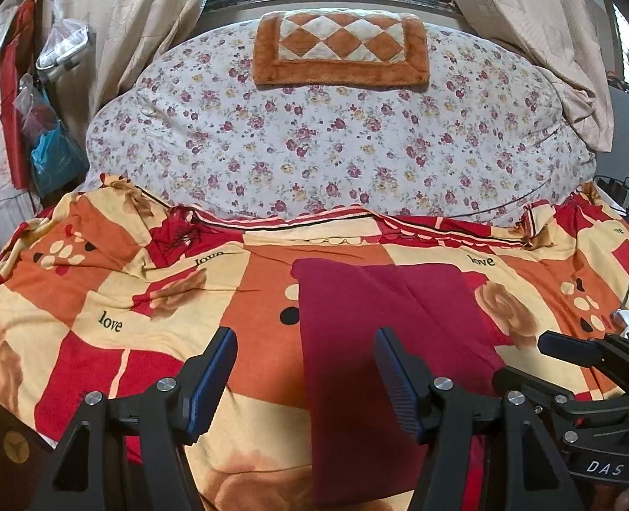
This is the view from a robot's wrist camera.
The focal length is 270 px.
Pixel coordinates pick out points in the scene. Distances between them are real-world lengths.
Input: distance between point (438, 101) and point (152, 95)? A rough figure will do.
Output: 71 centimetres
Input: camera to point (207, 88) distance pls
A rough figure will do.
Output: 51 centimetres
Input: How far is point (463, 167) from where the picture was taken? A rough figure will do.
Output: 52 centimetres
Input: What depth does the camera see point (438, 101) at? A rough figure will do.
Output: 50 centimetres
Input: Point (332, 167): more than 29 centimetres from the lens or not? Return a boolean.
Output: true
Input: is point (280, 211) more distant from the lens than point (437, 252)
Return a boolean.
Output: true
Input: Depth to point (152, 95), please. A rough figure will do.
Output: 51 centimetres
